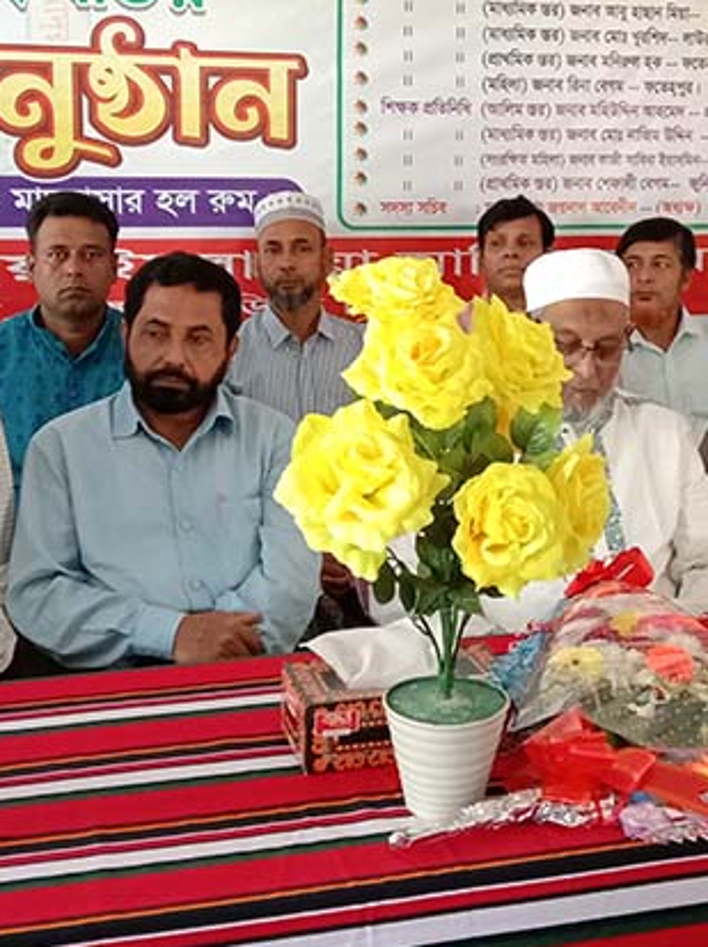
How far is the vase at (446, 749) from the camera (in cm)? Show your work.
Edges: (435, 675), (435, 823)
Physical size ≈ 15.0 cm
Size in the image = 823 - 675 = 148 px
Focal length ≈ 1360 px
Depth = focal length · physical size / size in the image = 1360 · 15.0 / 148 = 137.8 cm
